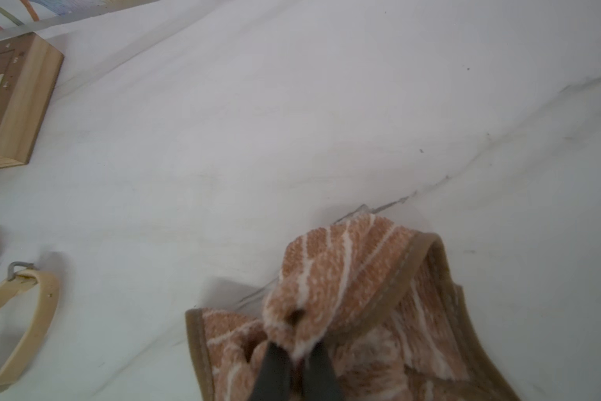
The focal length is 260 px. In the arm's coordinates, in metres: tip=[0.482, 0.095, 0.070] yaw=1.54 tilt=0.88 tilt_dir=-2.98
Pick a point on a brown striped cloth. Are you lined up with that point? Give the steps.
Brown striped cloth: pixel (353, 280)
Where the gripper would land if it went straight down: (295, 330)
Gap right in the image ~ 0.022 m
Gap up in the image ~ 0.015 m
Image right, in the arm's axes = (cos(yaw), sin(yaw)) = (cos(1.54), sin(1.54)) = (0.031, 1.000)
Image up, in the arm's axes = (-sin(yaw), cos(yaw)) = (-1.000, 0.031)
Move = gap right * image right + gap up * image up = 0.022 * (0.031, 1.000) + 0.015 * (-1.000, 0.031) = (-0.014, 0.022) m
New position = tip + move = (0.482, 0.095) + (-0.014, 0.022) = (0.468, 0.117) m
Distance to move = sqrt((-0.014)**2 + 0.022**2) = 0.026 m
Lined up (within 0.02 m)? 0.026 >= 0.02, so no
